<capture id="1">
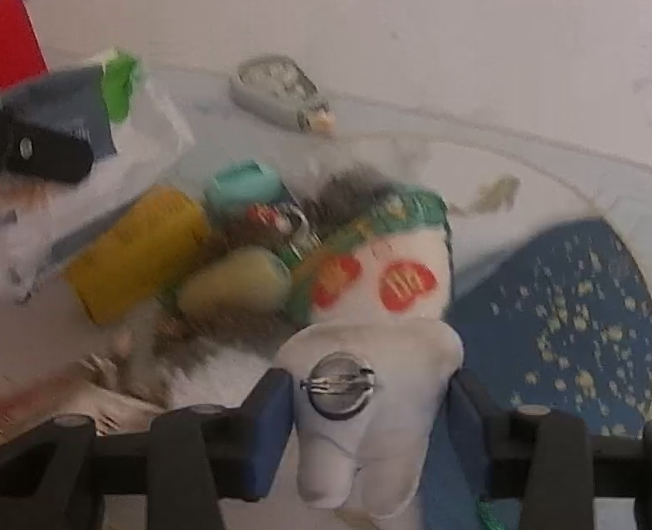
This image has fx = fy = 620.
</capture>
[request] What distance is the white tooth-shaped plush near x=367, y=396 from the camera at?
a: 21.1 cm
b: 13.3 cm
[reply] b
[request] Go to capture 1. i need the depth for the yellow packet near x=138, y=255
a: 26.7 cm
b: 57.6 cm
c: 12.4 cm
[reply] a
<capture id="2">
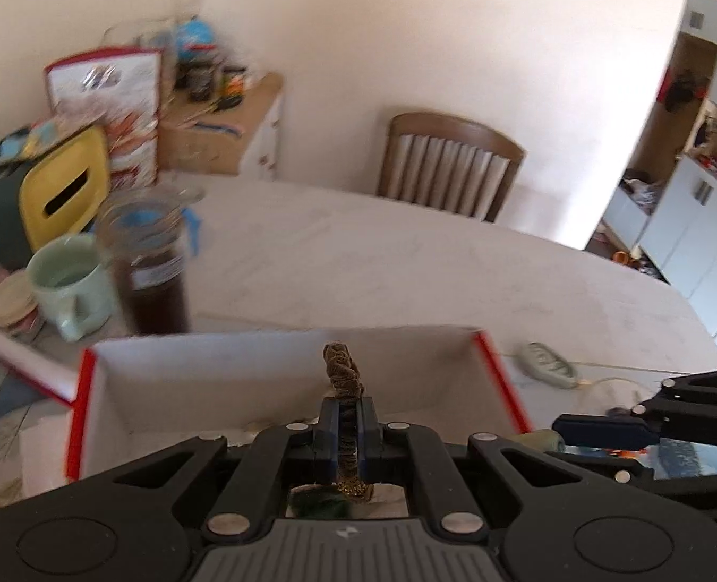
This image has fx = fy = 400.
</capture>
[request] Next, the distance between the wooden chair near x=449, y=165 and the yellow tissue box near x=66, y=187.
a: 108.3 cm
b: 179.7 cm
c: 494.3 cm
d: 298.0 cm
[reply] a
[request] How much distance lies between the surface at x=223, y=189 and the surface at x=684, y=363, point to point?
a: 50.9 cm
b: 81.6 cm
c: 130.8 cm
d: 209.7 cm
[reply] b
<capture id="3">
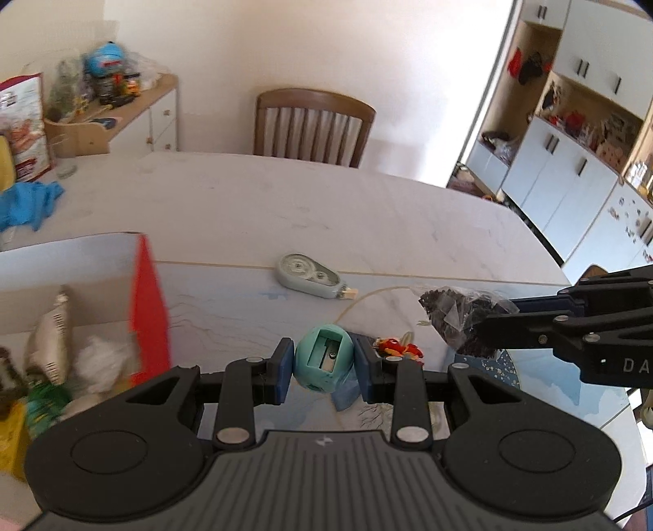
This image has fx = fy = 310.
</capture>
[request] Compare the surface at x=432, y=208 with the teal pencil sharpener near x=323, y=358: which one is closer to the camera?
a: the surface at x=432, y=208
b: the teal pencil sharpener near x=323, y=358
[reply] b
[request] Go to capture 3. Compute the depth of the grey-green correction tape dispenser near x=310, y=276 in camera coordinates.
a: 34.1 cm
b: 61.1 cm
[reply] a
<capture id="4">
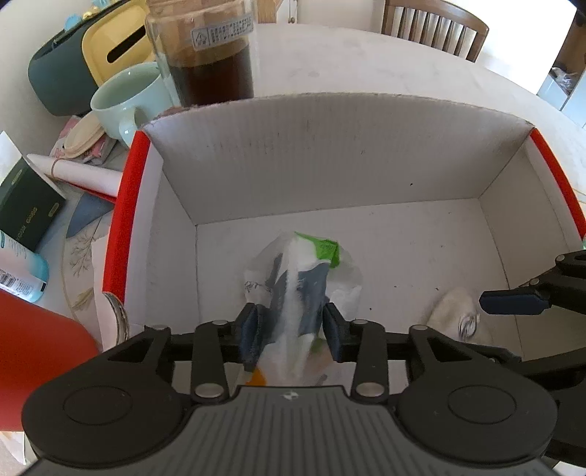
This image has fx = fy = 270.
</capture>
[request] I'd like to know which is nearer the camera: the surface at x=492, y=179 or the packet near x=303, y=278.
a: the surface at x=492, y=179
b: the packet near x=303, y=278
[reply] b
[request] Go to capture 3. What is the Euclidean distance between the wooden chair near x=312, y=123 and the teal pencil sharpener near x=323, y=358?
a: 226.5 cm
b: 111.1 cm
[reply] b
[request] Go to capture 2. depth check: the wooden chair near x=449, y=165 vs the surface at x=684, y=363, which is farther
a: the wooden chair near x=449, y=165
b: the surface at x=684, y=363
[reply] a
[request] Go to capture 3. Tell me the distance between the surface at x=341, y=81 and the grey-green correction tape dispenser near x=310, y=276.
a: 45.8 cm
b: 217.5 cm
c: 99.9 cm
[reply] c
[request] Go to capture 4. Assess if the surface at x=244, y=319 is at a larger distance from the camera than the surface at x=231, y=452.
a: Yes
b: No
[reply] a
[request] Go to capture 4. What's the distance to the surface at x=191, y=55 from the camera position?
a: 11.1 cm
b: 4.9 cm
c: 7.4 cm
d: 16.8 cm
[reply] a
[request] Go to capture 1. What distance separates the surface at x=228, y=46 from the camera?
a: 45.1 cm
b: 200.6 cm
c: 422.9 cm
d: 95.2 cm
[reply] a
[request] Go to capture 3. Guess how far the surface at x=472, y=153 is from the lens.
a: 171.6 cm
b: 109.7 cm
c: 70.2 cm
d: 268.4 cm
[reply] d
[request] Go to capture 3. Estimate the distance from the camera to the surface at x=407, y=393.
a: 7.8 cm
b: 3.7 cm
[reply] a
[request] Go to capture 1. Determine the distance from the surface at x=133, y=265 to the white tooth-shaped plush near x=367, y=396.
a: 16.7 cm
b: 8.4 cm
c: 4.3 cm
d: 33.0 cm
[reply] a
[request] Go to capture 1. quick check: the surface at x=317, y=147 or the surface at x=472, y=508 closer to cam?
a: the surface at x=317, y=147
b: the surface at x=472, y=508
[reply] b
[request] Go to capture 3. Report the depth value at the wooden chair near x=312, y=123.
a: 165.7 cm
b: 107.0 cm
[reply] b
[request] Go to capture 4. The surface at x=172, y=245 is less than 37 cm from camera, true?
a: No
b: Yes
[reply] b
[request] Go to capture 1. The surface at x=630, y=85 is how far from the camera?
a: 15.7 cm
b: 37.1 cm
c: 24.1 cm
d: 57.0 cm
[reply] b
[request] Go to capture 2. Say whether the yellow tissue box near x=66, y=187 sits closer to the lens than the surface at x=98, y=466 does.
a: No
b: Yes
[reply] a
